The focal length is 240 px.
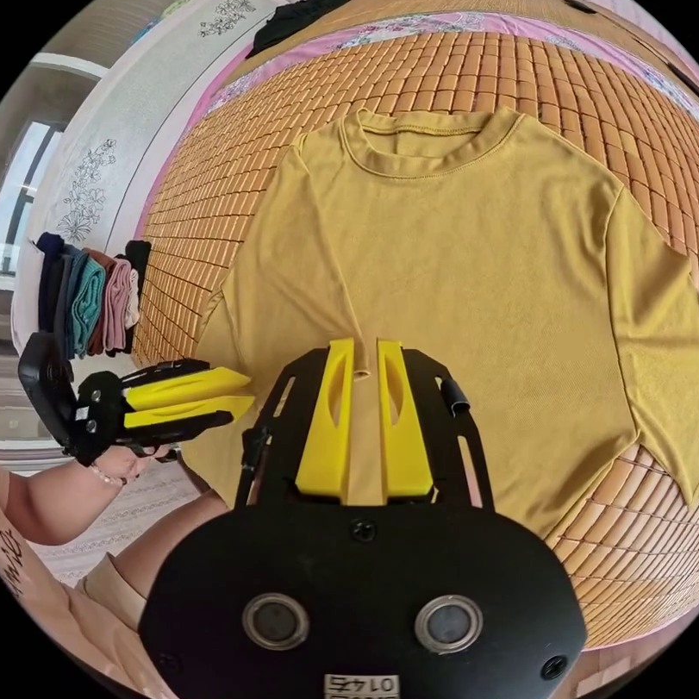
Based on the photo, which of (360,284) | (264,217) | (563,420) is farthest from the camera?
(264,217)

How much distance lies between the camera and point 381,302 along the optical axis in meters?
0.189

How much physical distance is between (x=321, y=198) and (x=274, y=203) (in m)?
0.074

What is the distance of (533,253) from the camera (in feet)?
0.437

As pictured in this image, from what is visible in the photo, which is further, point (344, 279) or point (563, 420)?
point (344, 279)

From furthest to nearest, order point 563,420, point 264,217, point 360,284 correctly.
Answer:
point 264,217, point 360,284, point 563,420

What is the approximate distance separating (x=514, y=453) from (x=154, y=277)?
0.690m

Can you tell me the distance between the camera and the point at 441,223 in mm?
167

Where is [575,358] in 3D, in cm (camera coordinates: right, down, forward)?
(15.2, 0.7, 11.9)

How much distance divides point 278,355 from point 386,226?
0.157 m

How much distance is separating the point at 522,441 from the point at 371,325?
0.474 ft

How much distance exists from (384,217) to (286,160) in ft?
0.618

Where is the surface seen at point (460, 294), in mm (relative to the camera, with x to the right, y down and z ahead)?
(80, -40, 160)

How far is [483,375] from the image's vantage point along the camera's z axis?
0.492 feet

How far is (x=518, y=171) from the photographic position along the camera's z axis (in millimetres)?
133

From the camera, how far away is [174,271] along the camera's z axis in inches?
14.89

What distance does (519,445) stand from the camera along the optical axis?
13.4 centimetres

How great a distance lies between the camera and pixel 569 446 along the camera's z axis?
0.116 meters

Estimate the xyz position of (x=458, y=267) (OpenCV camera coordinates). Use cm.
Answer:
(8.0, -6.0, 16.1)

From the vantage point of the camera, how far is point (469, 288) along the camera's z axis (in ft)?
0.514

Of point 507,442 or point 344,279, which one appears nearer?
point 507,442

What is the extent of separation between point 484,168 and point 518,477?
24.3cm
